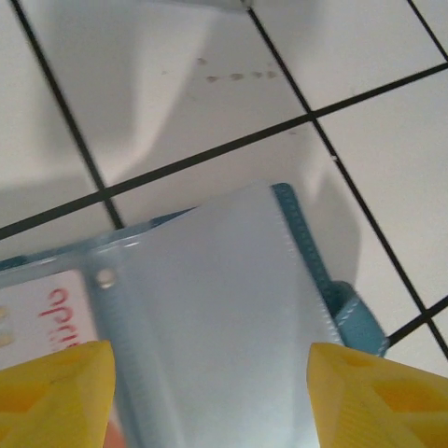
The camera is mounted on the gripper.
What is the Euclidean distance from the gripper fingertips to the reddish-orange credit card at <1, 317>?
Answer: 6.4 cm from the fingertips.
